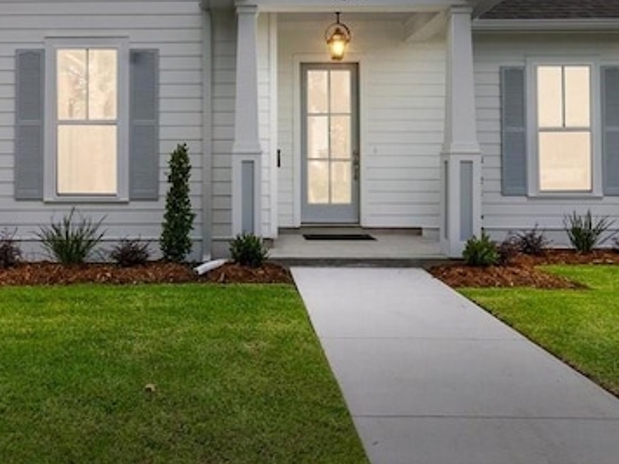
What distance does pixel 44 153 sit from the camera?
8.15 metres

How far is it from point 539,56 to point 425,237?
3.17 metres

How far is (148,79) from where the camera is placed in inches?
322

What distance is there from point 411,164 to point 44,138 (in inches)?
213

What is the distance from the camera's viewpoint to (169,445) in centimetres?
307

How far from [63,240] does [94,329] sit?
3159 millimetres

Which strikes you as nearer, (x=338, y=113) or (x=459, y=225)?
(x=459, y=225)

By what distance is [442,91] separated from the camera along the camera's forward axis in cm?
1012

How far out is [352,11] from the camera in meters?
8.05

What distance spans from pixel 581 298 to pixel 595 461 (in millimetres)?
3760

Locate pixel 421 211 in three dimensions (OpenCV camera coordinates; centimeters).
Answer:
(169, -35, 1021)

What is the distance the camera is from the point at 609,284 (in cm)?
745

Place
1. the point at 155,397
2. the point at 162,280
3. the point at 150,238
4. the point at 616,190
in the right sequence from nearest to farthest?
the point at 155,397 → the point at 162,280 → the point at 150,238 → the point at 616,190

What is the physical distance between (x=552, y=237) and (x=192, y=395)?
763cm

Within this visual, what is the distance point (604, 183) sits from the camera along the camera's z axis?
9983 mm

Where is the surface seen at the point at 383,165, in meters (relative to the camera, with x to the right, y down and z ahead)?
(1.12, -1.04, 10.10)

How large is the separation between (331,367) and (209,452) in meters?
1.49

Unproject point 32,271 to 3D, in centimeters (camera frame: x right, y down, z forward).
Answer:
(-325, 47, 736)

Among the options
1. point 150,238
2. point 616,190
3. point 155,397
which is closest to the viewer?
point 155,397

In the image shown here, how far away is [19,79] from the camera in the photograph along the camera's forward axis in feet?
26.3

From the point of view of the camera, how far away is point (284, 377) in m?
4.06

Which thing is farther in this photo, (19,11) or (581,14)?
(581,14)
